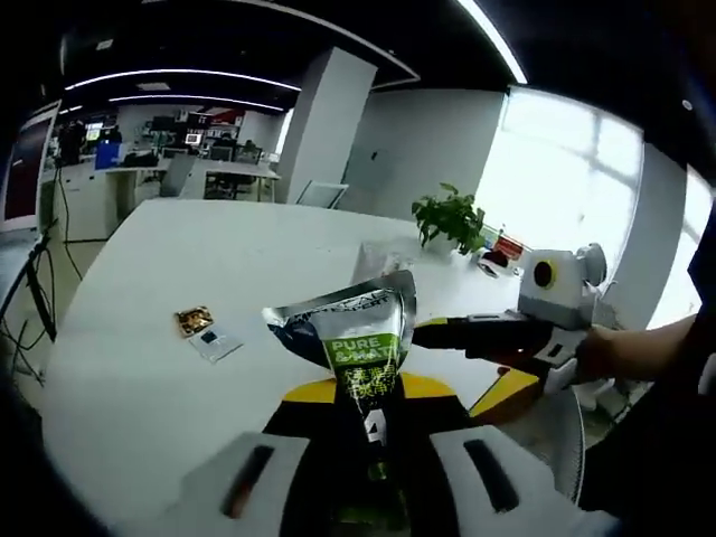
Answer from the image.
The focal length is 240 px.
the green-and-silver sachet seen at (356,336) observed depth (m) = 0.1
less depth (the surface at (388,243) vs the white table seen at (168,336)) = white table seen at (168,336)
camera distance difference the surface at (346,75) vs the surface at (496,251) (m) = 0.9
